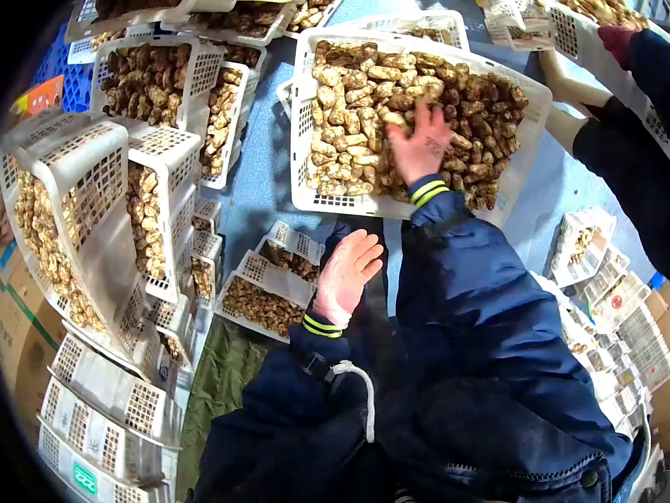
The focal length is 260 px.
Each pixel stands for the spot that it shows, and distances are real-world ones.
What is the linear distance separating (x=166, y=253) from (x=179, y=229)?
0.067m

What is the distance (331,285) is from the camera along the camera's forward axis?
1.224 ft

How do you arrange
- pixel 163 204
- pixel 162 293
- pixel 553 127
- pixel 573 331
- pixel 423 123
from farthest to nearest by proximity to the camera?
1. pixel 573 331
2. pixel 553 127
3. pixel 162 293
4. pixel 423 123
5. pixel 163 204

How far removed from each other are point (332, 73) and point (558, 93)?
849 mm

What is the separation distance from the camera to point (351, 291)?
0.407 m

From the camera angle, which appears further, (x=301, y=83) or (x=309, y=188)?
(x=309, y=188)

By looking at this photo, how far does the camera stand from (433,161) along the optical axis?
0.368 meters

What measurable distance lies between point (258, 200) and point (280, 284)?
0.369 m

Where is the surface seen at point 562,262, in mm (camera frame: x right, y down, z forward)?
(1309, 68, 1064)

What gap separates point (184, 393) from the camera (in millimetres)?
998

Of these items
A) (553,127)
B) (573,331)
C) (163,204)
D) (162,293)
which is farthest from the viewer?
(573,331)

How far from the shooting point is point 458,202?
0.325 m

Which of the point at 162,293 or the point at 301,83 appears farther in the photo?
the point at 162,293

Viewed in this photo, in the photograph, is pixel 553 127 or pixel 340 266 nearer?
pixel 340 266

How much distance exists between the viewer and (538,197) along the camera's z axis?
3.006 ft

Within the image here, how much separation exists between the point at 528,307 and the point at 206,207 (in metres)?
1.105

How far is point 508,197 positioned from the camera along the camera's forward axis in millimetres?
464

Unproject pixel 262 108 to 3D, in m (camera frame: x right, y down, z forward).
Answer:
(-0.278, -0.508, 0.806)

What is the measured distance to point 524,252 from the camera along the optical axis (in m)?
1.143

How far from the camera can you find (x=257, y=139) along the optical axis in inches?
34.85

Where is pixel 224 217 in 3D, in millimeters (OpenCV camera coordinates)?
(-519, -157, 1121)

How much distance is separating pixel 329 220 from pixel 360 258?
2.467ft

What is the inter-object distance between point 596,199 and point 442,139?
1.297 metres
